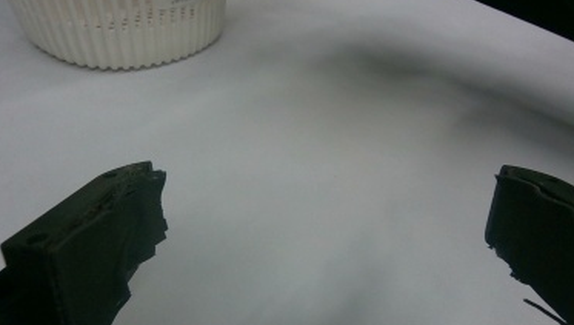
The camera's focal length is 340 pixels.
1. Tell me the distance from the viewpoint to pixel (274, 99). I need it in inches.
It's about 10 inches away.
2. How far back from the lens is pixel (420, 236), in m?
Around 0.18 metres.
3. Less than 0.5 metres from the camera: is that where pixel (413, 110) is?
yes
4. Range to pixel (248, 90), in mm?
Roughly 246 millimetres from the viewpoint.
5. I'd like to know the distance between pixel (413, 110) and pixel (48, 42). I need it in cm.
My estimate is 26 centimetres.
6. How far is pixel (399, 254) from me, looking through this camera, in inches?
I'd say 7 inches.
